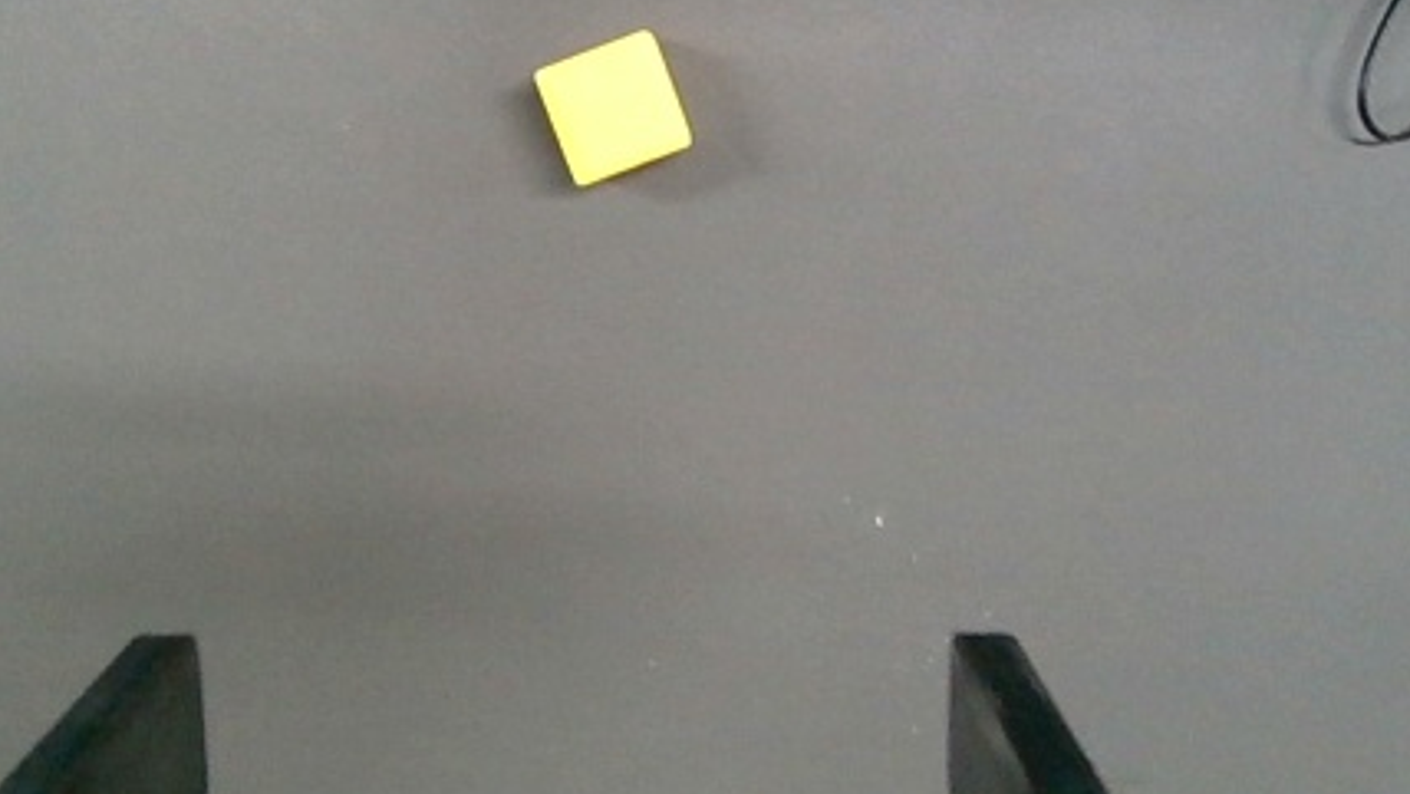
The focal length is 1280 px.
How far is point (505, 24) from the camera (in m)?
0.562
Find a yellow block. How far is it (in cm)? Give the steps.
Position in the image: (614, 110)
Edge pixels: (556, 130), (673, 86)
Apparent size = √((673 - 556)² + (130 - 86)²) = 125 px
True size ≈ 5.0 cm
Depth = focal length × true size / apparent size = 1280 × 5.0 / 125 = 51.2 cm
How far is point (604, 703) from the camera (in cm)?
59.8
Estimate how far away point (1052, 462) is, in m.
0.576
